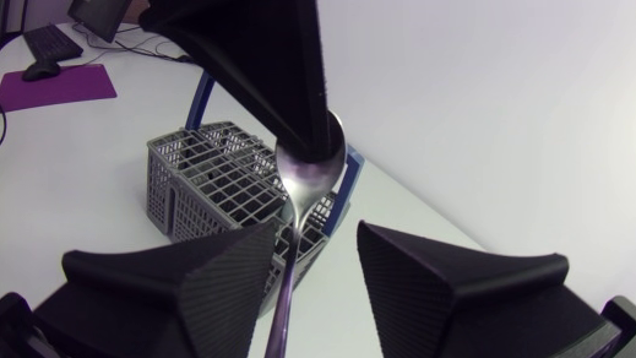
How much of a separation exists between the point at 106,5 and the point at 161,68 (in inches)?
13.68

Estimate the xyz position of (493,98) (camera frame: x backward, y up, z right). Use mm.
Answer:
(-571, 190, 436)

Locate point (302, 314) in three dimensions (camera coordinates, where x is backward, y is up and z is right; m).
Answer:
(-0.323, -0.172, -0.020)

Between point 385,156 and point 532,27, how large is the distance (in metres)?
0.554

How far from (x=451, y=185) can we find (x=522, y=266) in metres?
0.706

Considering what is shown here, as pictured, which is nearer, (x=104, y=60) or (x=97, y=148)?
(x=97, y=148)

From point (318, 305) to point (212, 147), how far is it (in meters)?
0.243

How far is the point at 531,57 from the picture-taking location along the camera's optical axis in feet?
1.585

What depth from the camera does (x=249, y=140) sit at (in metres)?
0.375

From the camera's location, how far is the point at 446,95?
2.096 feet

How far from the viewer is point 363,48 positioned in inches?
28.93

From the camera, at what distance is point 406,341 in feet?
0.242

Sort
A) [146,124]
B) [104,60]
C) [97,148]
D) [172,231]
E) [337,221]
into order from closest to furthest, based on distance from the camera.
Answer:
[337,221] → [172,231] → [97,148] → [146,124] → [104,60]

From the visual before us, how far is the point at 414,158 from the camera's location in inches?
28.72

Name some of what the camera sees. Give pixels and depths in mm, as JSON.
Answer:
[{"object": "spoon", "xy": [305, 172], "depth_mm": 109}]

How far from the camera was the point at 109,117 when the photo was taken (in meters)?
0.451

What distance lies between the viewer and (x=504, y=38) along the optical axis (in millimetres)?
512
